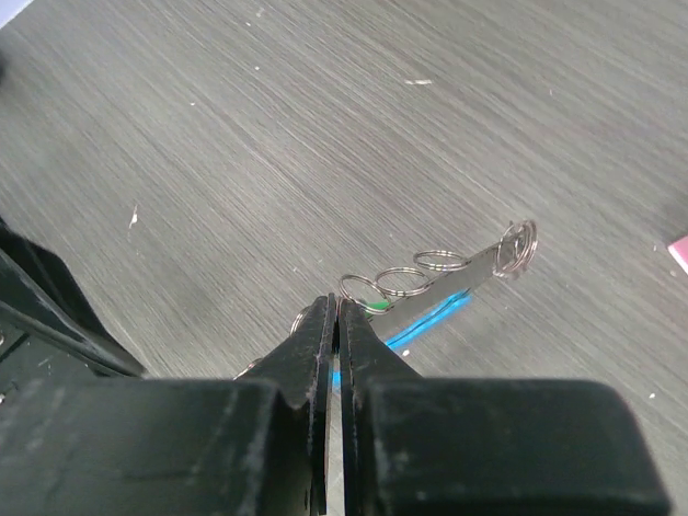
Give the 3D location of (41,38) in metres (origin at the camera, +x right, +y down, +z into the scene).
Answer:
(-0.342, -0.247, 0.479)

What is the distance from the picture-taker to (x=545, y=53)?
1.226 ft

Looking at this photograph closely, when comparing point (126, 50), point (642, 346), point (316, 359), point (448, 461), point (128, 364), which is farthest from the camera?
point (126, 50)

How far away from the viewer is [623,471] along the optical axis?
30mm

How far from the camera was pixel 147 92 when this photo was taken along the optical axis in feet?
1.429

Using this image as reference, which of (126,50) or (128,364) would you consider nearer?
(128,364)

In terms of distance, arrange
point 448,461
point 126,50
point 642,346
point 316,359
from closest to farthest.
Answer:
point 448,461, point 316,359, point 642,346, point 126,50

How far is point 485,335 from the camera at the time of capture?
0.325 m

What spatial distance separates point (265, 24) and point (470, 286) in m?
0.329

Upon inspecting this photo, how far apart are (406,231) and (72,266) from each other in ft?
1.025

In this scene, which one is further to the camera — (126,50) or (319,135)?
(126,50)

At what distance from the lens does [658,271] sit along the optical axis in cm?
31.6

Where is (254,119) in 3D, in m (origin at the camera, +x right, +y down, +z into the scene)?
(-0.085, -0.131, 0.406)

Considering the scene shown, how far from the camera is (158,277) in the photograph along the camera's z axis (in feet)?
1.256

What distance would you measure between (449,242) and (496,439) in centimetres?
32.5

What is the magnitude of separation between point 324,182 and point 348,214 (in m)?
0.038

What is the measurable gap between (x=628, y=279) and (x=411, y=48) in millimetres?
271

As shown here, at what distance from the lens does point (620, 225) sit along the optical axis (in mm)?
328

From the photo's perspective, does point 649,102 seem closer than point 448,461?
No

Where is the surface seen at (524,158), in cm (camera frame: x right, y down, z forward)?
(14.9, -8.3, 35.4)

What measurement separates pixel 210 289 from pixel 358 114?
205mm

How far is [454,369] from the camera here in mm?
323

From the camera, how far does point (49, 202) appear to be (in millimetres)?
423
